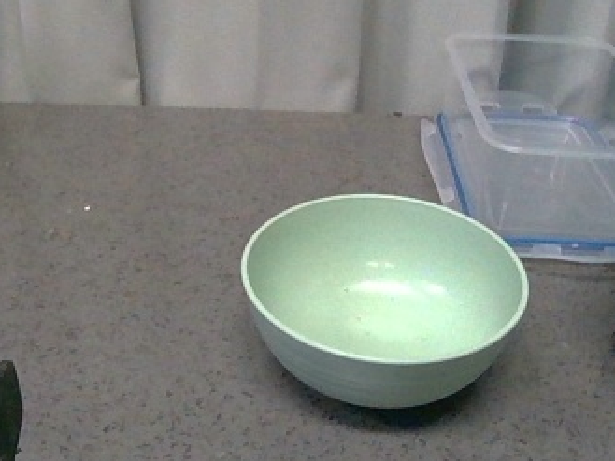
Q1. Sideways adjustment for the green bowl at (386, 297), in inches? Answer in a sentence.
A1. The sideways correction needed to align the end effector with the green bowl at (386, 297) is 2.6 in right.

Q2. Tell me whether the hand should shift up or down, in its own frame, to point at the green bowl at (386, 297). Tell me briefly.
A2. It's down in the gripper's frame.

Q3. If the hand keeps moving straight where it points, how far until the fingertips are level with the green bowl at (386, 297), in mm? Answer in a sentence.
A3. Ignoring sideways offset, the green bowl at (386, 297) is ahead of the fingertips along the approach axis by 260 mm.

